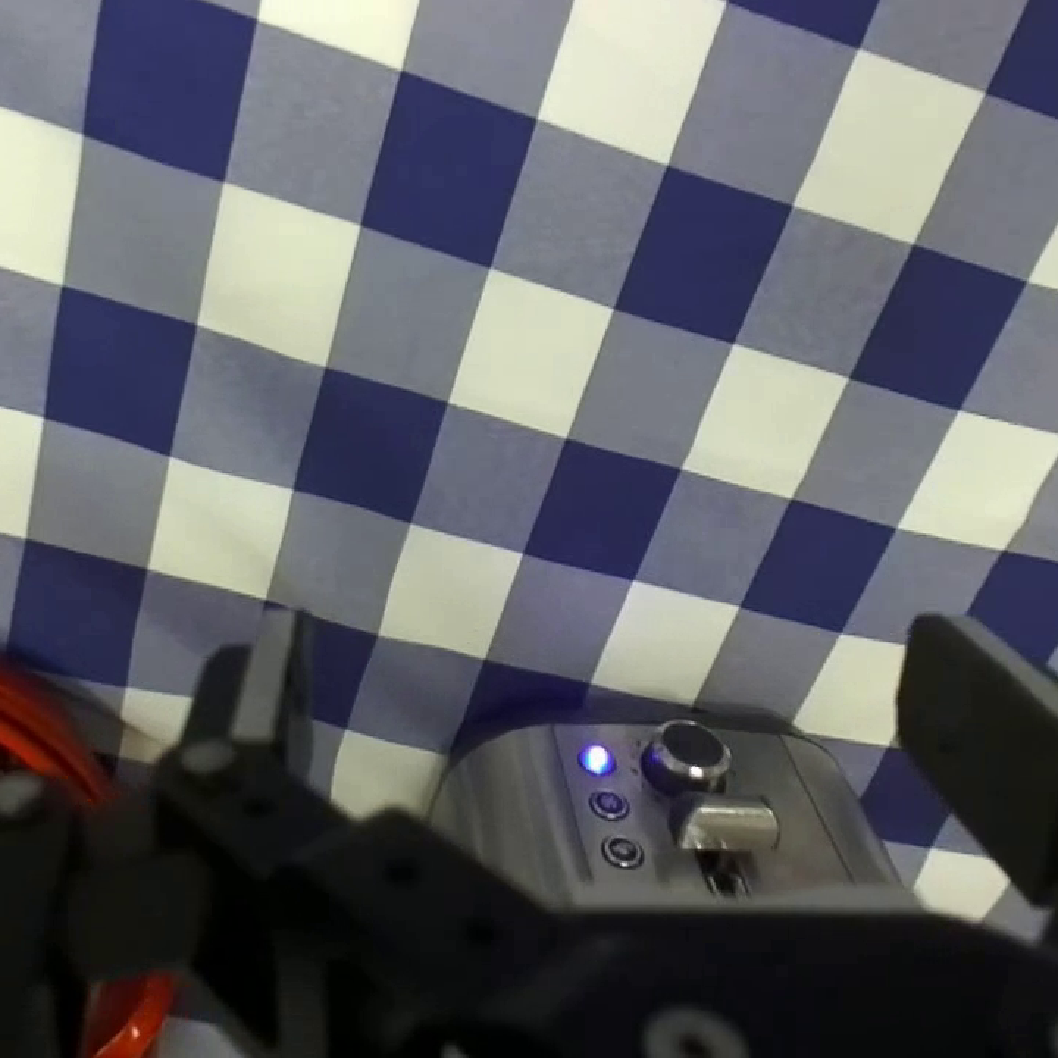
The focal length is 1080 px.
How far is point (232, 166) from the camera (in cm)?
30.5
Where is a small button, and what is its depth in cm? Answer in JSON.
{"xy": [609, 805], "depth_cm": 32.9}
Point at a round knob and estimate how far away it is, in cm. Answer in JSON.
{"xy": [686, 754], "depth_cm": 33.7}
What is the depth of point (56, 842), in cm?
10.2
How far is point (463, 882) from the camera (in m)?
0.090
